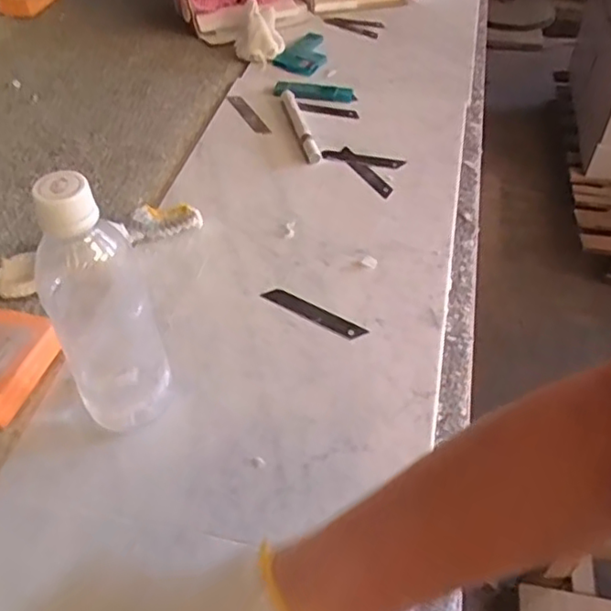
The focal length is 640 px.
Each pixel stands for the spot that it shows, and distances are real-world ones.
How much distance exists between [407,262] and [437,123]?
0.827 ft

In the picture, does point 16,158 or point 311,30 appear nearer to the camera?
point 16,158

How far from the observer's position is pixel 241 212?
65.5cm

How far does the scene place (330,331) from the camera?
543 millimetres

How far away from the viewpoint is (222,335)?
539mm

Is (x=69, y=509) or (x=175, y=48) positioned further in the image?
(x=175, y=48)

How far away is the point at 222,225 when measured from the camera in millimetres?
637

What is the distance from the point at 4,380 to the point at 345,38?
0.684 m

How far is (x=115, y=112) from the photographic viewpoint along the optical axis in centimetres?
81.0

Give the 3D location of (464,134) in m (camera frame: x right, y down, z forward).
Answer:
(0.189, -0.203, 0.761)

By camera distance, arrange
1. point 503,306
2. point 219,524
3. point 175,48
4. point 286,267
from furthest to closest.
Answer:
point 503,306 → point 175,48 → point 286,267 → point 219,524

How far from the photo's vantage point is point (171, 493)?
1.439ft

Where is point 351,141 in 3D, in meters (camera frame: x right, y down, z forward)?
(0.054, -0.193, 0.751)

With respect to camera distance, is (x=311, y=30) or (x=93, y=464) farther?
(x=311, y=30)

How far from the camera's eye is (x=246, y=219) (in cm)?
64.9

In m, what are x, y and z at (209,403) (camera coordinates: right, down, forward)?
(-0.074, 0.075, 0.491)

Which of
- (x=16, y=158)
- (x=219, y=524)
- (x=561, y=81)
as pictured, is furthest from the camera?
(x=561, y=81)

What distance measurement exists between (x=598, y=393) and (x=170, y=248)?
1.377 feet

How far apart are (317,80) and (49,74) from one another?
0.362 metres

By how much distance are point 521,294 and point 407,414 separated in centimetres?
127.1

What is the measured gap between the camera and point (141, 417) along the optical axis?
1.550ft

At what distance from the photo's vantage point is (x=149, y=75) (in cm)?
87.9

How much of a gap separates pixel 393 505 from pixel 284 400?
0.225 m
